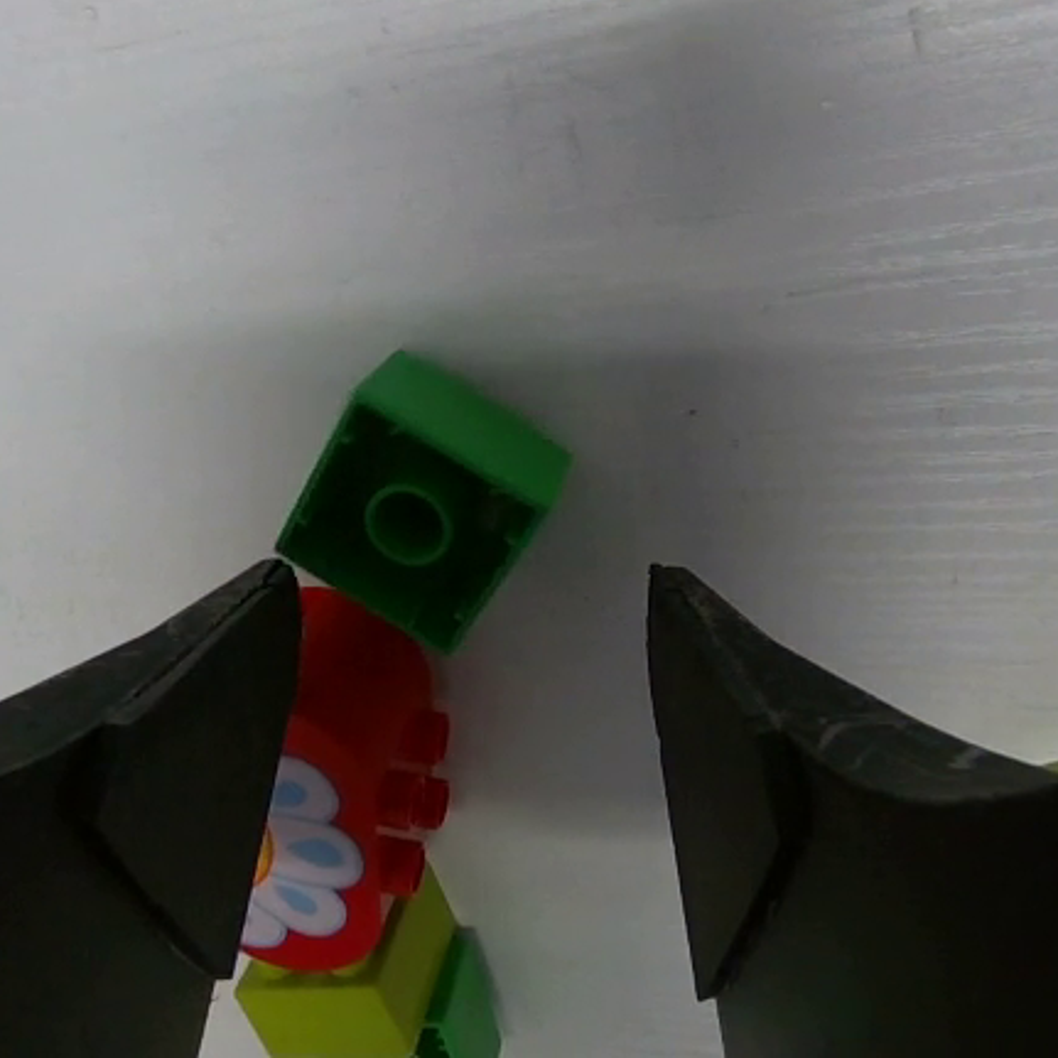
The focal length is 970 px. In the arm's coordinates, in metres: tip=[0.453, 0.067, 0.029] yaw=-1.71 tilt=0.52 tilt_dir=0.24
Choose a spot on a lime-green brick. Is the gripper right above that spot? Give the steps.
Lime-green brick: pixel (362, 1010)
Where the gripper would land: (471, 582)
Gap right in the image ≈ -0.019 m
Gap up in the image ≈ -0.086 m
Image right, in the arm's axes = (cos(yaw), sin(yaw)) = (cos(-1.71), sin(-1.71)) = (-0.139, -0.990)
Image up, in the arm's axes = (-sin(yaw), cos(yaw)) = (0.990, -0.139)
Move = gap right · image right + gap up · image up = -0.019 · (-0.139, -0.990) + (-0.086) · (0.990, -0.139) = (-0.082, 0.031) m
New position = tip + move = (0.453, 0.067) + (-0.082, 0.031) = (0.371, 0.098) m
Distance to move = √((-0.082)² + 0.031²) = 0.088 m
Lined up (within 0.02 m)? 0.088 ≥ 0.02, so no
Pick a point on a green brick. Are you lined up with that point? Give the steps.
Green brick: pixel (433, 487)
Where the gripper would land: (471, 582)
Gap right in the image ≈ -0.004 m
Gap up in the image ≈ 0.017 m
Image right, in the arm's axes = (cos(yaw), sin(yaw)) = (cos(-1.71), sin(-1.71)) = (-0.139, -0.990)
Image up, in the arm's axes = (-sin(yaw), cos(yaw)) = (0.990, -0.139)
Move = gap right · image right + gap up · image up = -0.004 · (-0.139, -0.990) + 0.017 · (0.990, -0.139) = (0.017, 0.002) m
New position = tip + move = (0.453, 0.067) + (0.017, 0.002) = (0.470, 0.069) m
Distance to move = √(0.017² + 0.002²) = 0.017 m
Lined up (within 0.02 m)? 0.017 < 0.02, so yes
